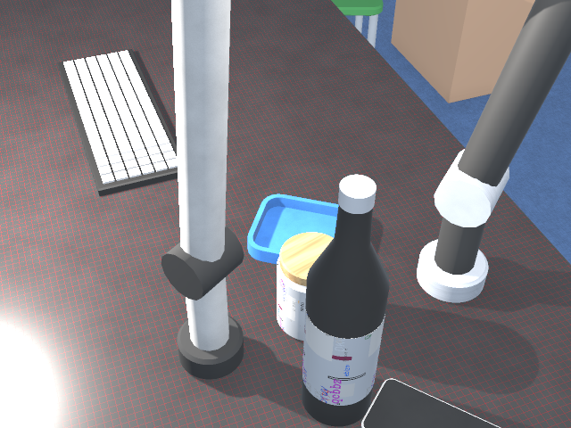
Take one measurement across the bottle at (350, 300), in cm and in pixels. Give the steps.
True size ≈ 7.2 cm
Endpoints: (306, 294), (385, 306)
Apparent size = √((385 − 306)² + (306 − 294)²) = 80 px
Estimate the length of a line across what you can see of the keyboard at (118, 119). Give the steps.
True size ≈ 13.0 cm
Endpoints: (79, 132), (158, 107)
Apparent size = √((158 − 79)² + (132 − 107)²) = 83 px
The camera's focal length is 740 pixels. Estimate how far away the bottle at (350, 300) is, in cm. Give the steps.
Depth = focal length × true size ÷ apparent size = 740 × 7.2 ÷ 80 = 66.6 cm
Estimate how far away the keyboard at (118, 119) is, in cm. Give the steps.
Depth = focal length × true size ÷ apparent size = 740 × 13.0 ÷ 83 = 115.9 cm
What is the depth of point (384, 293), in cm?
66.3
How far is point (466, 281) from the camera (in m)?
0.884
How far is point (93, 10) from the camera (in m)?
1.436
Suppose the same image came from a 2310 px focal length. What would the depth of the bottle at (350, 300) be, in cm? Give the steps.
Depth = focal length × true size ÷ apparent size = 2310 × 7.2 ÷ 80 = 207.9 cm
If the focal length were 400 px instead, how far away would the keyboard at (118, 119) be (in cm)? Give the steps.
Depth = focal length × true size ÷ apparent size = 400 × 13.0 ÷ 83 = 62.7 cm
